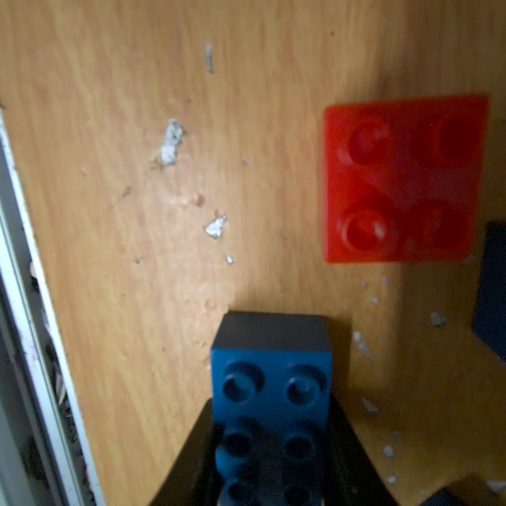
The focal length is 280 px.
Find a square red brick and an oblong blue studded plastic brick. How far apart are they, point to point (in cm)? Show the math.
Square red brick: pixel (404, 179), depth ≈ 6.0 cm
Oblong blue studded plastic brick: pixel (271, 376), depth ≈ 7.5 cm
Offset across the image ≈ 5.3 cm
Depth offset = 7.5 − 6.0 = 1.5 cm
Straight-line distance = √(offset across the image² + depth offset²) = √(5.3² + 1.5²) = 5.5 cm
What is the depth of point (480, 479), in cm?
9.9
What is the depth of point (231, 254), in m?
0.088
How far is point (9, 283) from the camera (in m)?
0.122
